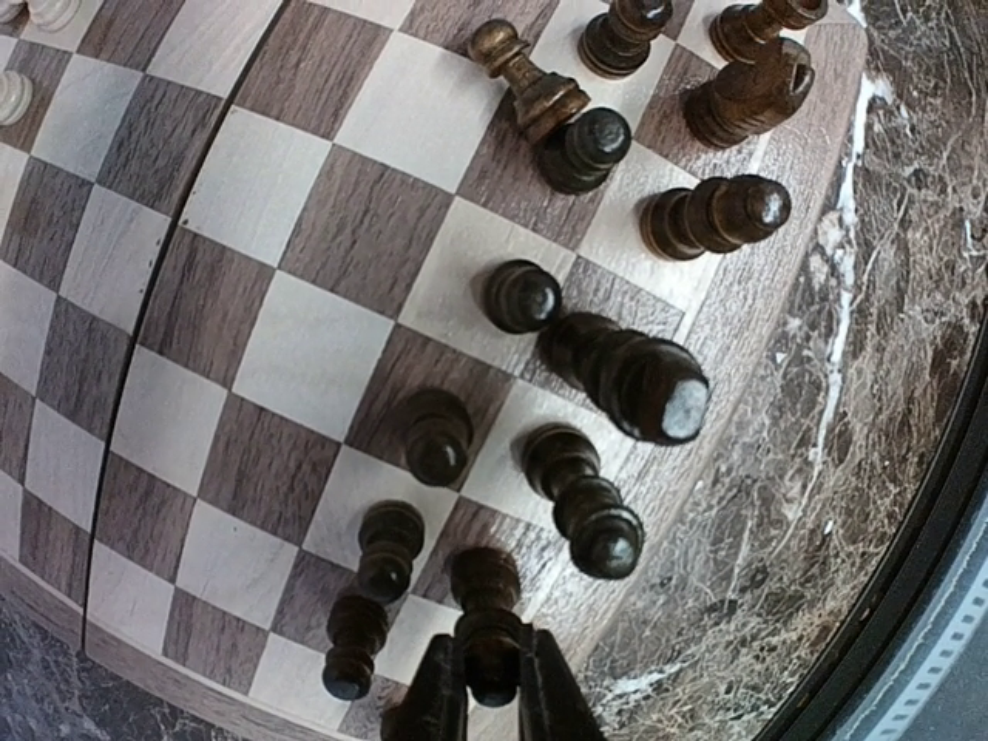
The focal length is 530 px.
Prompt: Does the dark pawn at x=561, y=462 lie closer than 0.027 m to the tips of the claw? Reply YES or NO.
Response: NO

